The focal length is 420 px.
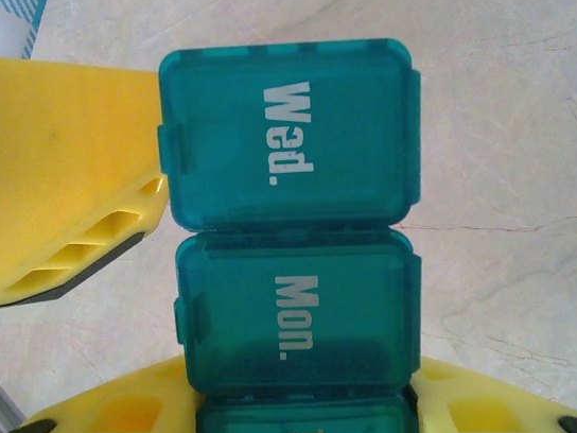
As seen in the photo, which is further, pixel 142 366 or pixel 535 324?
pixel 142 366

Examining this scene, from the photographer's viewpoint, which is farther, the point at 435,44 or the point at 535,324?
the point at 435,44

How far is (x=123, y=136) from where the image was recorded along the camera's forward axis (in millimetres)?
78

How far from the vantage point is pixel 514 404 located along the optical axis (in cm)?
6.6

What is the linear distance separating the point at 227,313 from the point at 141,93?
44 millimetres

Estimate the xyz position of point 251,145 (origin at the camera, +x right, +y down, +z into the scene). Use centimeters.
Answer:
(-0.6, -1.1, 6.5)

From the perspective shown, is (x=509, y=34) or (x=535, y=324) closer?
(x=535, y=324)

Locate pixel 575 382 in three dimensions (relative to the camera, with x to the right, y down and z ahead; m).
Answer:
(0.112, 0.065, 0.159)

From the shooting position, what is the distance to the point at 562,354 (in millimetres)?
162

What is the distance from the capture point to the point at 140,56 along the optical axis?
1.246 feet

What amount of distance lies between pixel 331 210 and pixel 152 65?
352 millimetres

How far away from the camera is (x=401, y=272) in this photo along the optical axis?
0.066 m

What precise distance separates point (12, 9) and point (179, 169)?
66.7cm

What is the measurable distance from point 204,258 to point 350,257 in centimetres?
2.3

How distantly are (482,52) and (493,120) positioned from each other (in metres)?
0.036

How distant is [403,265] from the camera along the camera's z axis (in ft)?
0.215

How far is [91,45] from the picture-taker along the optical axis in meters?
0.438

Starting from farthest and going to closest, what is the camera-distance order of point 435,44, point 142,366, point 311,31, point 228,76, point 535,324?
1. point 142,366
2. point 311,31
3. point 435,44
4. point 535,324
5. point 228,76

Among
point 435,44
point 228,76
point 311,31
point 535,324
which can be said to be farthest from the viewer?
point 311,31

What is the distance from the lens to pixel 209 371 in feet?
0.233

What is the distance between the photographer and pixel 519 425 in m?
0.062

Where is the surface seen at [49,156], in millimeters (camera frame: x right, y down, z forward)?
(-43, -11, 75)
